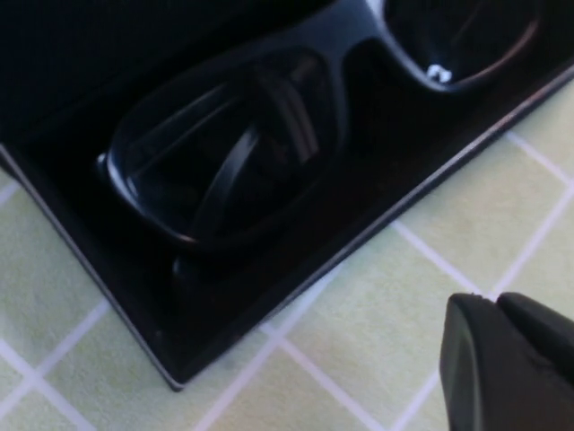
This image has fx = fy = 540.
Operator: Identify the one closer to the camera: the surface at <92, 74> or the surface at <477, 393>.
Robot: surface at <477, 393>
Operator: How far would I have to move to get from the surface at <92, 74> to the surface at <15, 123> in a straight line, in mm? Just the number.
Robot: 19
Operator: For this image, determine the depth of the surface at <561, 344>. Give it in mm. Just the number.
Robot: 90
